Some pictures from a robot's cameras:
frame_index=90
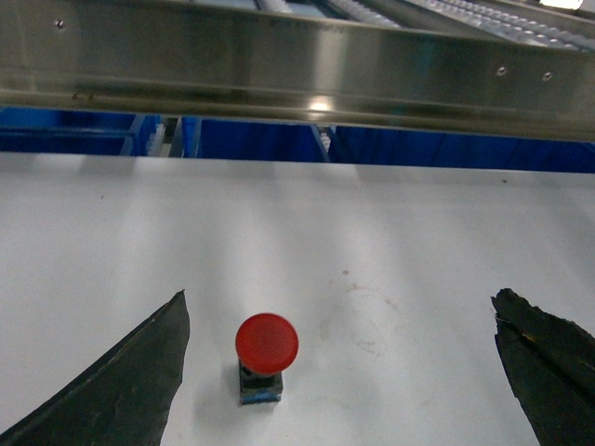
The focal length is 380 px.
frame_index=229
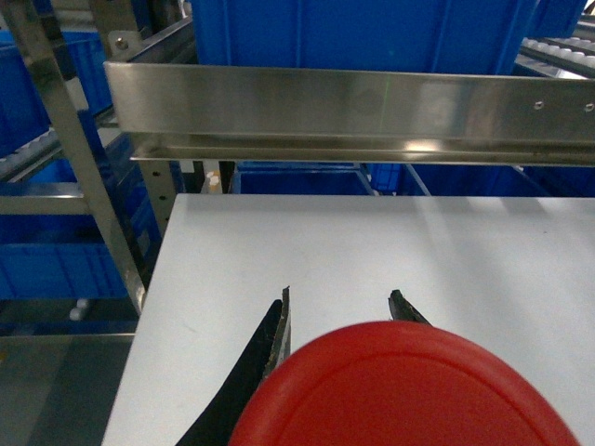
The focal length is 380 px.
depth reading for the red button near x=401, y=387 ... 6.2 cm
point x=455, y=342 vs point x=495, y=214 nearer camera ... Point x=455, y=342
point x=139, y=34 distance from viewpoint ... 41.5 cm
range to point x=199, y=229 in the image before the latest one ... 37.6 cm
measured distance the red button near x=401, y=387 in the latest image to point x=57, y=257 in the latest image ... 93.4 cm
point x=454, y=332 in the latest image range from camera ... 35.5 cm
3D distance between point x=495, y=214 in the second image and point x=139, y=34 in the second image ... 47.7 cm
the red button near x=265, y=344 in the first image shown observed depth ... 22.4 cm
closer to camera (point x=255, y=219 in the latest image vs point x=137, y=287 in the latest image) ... Point x=255, y=219 in the latest image
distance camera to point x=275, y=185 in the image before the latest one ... 44.1 cm
